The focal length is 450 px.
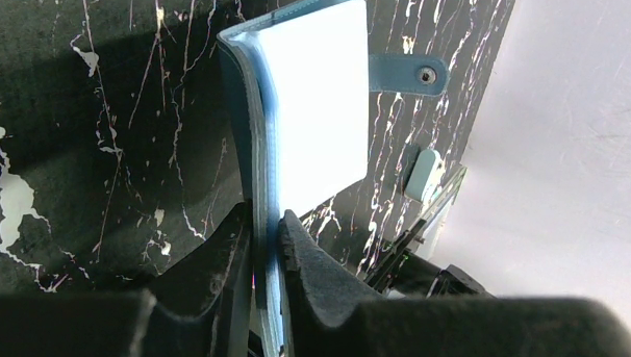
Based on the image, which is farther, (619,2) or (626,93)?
(626,93)

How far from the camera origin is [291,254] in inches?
3.88

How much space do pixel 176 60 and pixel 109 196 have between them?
59 millimetres

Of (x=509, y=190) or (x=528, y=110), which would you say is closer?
(x=528, y=110)

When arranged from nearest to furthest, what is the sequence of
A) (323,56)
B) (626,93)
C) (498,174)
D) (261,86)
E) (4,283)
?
1. (261,86)
2. (4,283)
3. (323,56)
4. (626,93)
5. (498,174)

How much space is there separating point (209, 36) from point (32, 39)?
73 mm

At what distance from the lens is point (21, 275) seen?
0.149 meters

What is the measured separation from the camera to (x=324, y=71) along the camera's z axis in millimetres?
181

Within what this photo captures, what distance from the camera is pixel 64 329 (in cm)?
3.1

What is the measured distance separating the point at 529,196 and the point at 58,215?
0.834m

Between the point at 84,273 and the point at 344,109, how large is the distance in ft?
0.421

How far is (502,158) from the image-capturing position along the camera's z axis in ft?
2.739

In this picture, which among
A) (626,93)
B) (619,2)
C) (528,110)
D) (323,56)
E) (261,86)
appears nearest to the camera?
(261,86)

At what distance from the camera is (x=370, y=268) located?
23.54 inches

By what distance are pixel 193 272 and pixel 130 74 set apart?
9.7cm

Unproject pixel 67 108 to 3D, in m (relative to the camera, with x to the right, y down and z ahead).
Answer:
(-0.081, -0.023, 0.138)

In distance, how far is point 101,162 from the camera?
0.520ft

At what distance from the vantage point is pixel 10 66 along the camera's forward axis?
117 millimetres

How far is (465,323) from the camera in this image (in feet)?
0.111

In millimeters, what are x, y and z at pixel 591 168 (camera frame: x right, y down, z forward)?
(439, -18, 759)

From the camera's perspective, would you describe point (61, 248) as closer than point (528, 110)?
Yes

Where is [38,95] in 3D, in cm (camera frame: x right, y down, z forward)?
(-8.4, -2.5, 12.7)

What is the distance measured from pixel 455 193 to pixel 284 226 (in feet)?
2.749
